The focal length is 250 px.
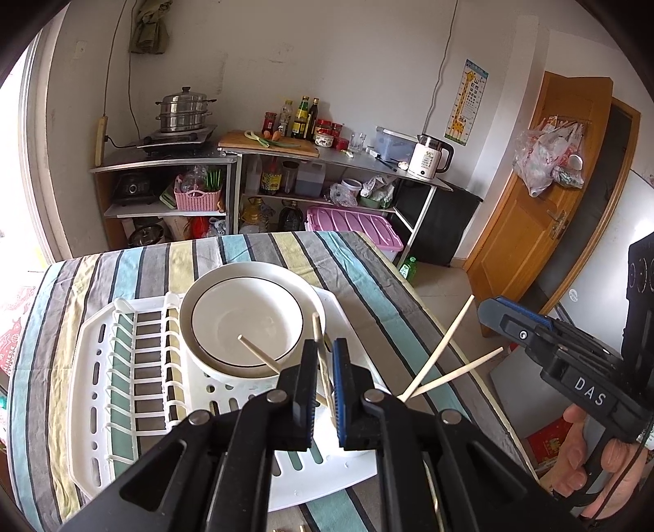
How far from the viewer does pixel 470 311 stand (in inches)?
62.94

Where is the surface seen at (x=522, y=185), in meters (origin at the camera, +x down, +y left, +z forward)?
(-0.694, -1.445, 1.288)

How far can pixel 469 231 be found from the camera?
5.852 ft

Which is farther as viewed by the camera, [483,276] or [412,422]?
[483,276]

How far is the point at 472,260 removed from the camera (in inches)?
75.14

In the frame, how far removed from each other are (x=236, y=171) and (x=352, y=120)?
0.798m

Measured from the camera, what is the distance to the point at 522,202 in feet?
4.189

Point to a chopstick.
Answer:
[323,360]

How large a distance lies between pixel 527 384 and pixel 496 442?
104.6 centimetres

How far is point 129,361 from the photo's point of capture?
23.0cm

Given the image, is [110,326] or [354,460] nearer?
[354,460]

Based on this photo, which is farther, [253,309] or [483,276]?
[483,276]

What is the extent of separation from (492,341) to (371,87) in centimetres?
180.9

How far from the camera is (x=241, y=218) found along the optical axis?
50.47 inches

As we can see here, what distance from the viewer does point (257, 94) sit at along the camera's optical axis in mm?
1068

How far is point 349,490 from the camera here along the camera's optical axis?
0.630ft

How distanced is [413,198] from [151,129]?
166.3 centimetres

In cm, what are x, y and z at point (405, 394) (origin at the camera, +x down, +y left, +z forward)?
(10.1, -7.3, 20.0)
